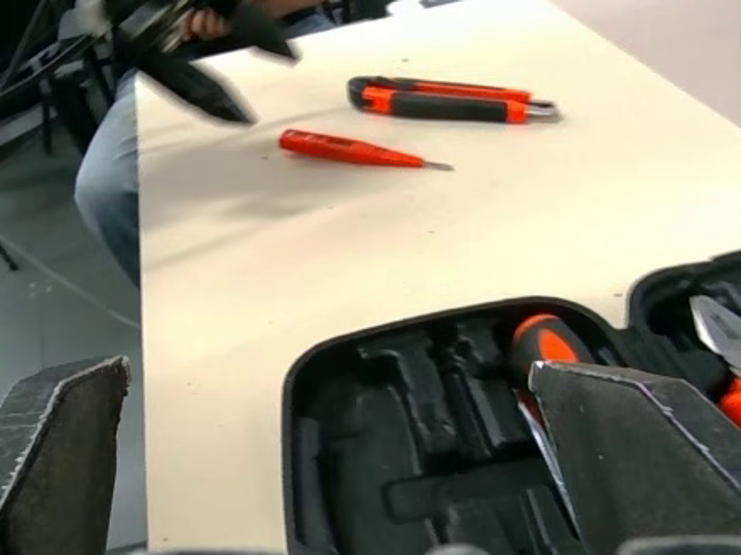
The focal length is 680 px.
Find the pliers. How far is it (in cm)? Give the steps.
Pixel: (372, 93)
Opposite edges: (347, 93), (558, 110)
Span in the image = √((558 - 347)² + (110 - 93)²) = 212 px
Real span ≈ 15.1 cm
Depth = focal length · real span / span in the image = 680 · 15.1 / 212 = 48.4 cm
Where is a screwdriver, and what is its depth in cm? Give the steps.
Pixel: (313, 144)
Opposite edges: (281, 139), (451, 168)
Span in the image = √((451 - 281)² + (168 - 139)²) = 172 px
Real span ≈ 11.9 cm
Depth = focal length · real span / span in the image = 680 · 11.9 / 172 = 47.0 cm
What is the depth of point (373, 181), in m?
0.44
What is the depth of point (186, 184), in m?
0.47
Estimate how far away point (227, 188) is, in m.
0.46
